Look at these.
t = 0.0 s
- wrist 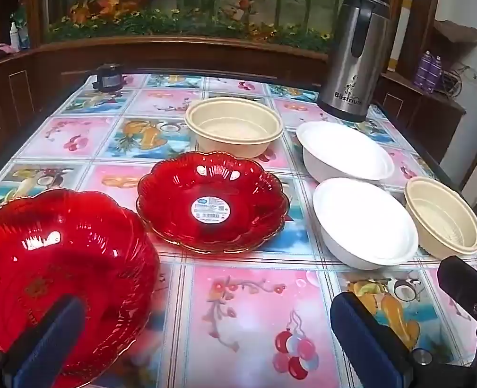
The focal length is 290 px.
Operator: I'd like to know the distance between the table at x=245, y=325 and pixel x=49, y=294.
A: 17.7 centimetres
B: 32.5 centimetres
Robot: A: 17.7 centimetres
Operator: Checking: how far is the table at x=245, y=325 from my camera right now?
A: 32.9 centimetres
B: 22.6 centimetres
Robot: B: 22.6 centimetres
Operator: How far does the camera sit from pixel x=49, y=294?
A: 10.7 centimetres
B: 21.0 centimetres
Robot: B: 21.0 centimetres
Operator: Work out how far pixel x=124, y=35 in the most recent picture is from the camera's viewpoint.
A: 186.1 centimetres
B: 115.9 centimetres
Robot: B: 115.9 centimetres
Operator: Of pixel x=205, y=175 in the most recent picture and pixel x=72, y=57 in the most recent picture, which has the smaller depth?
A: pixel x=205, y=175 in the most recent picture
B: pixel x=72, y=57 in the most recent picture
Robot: A: pixel x=205, y=175 in the most recent picture
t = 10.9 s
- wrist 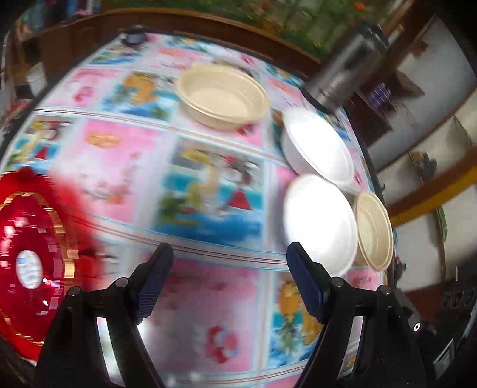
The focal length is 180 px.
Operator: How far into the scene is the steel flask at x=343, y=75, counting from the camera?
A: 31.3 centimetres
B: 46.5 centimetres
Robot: A: 31.3 centimetres
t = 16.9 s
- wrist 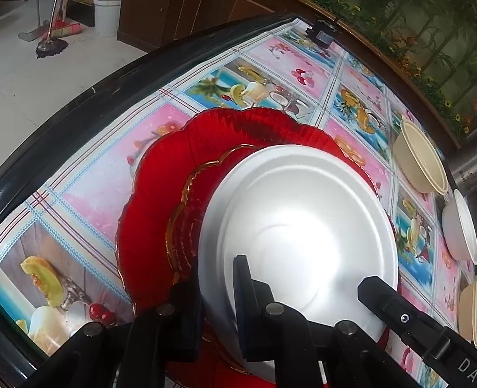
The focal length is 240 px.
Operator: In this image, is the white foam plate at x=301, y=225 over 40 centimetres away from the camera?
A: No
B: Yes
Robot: A: No
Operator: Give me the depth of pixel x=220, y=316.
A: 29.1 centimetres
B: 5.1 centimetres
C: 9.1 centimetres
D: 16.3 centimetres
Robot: C: 9.1 centimetres
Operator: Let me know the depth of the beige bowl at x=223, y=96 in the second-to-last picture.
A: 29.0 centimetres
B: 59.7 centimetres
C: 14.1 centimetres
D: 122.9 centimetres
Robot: A: 29.0 centimetres
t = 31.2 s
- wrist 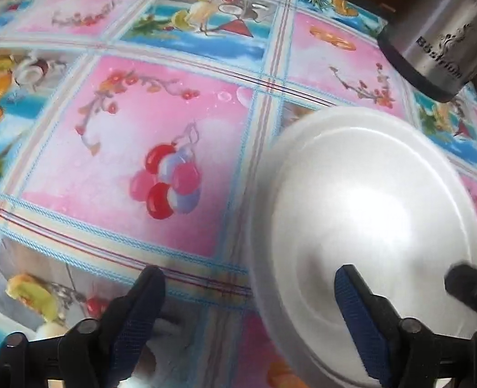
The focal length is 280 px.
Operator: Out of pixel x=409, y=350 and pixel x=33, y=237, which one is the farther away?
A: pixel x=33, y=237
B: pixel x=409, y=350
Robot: A: pixel x=33, y=237
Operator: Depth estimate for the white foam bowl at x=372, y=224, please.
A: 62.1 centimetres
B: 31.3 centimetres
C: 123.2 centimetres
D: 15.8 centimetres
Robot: D: 15.8 centimetres
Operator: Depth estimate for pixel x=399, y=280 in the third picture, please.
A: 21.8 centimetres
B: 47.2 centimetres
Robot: A: 21.8 centimetres
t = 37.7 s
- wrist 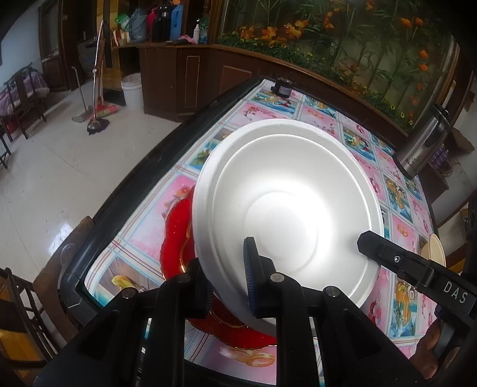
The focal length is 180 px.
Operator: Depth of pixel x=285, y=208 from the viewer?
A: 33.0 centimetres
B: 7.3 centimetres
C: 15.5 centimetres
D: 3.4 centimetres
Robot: C: 15.5 centimetres
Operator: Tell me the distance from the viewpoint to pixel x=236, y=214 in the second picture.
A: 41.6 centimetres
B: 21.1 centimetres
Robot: B: 21.1 centimetres
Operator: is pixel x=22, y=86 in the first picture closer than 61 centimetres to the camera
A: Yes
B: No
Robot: B: No
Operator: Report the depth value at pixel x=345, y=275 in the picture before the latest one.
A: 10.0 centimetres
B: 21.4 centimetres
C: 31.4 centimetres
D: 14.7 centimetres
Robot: A: 10.0 centimetres
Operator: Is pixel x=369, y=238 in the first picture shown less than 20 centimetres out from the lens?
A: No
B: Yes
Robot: A: No
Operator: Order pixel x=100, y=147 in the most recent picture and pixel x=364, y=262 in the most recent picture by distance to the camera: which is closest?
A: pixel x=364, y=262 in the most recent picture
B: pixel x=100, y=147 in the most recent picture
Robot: A: pixel x=364, y=262 in the most recent picture
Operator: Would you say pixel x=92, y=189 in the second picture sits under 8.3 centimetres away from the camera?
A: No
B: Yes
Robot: A: No
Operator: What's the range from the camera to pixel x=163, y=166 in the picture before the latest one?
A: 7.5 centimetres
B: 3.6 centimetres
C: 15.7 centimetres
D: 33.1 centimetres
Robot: C: 15.7 centimetres
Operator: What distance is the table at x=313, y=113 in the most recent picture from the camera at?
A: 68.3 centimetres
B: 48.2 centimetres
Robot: B: 48.2 centimetres
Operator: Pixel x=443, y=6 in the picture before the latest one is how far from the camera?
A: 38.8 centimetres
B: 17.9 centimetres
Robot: B: 17.9 centimetres
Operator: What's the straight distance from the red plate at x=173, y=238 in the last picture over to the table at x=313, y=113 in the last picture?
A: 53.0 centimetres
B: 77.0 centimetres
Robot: A: 53.0 centimetres
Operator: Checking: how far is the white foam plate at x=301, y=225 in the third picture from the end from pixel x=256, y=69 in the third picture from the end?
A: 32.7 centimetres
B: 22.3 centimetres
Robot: B: 22.3 centimetres
